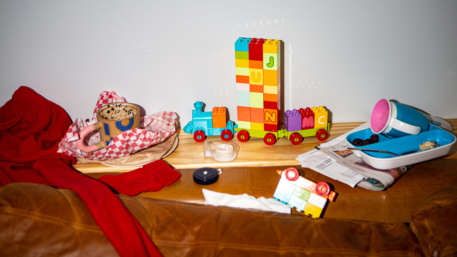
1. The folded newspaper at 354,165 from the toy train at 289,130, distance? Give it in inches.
About 6.4 inches apart.
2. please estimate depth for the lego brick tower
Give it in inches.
The depth is 30.1 inches.
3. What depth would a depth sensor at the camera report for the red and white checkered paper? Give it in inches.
28.2 inches.
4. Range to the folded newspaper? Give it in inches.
Depth: 28.0 inches.
